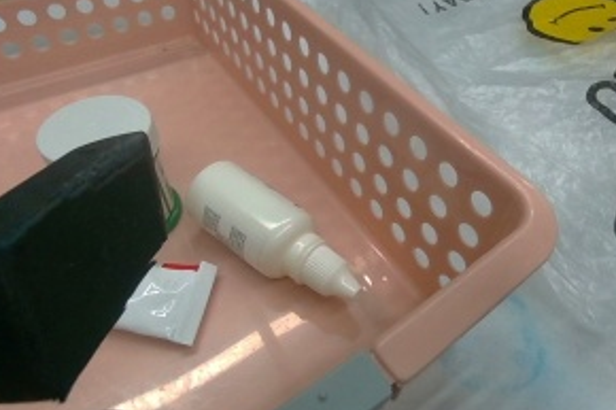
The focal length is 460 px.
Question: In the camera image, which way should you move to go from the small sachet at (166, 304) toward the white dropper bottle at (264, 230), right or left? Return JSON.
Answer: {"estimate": "right"}

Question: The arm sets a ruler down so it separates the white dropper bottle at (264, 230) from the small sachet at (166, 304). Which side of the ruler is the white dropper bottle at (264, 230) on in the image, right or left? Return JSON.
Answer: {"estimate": "right"}

